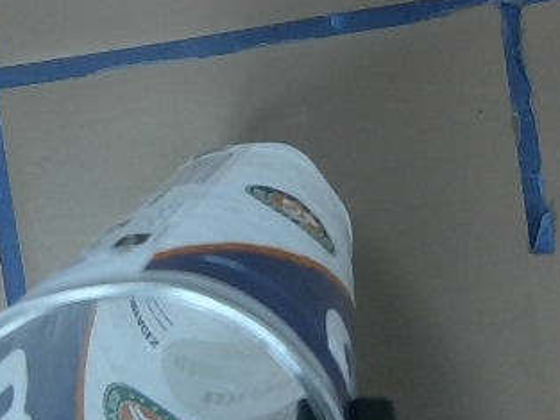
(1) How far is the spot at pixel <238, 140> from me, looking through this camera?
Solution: About 15.1 inches
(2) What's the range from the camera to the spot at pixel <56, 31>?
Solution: About 15.1 inches
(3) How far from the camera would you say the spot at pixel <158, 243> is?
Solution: About 6.7 inches
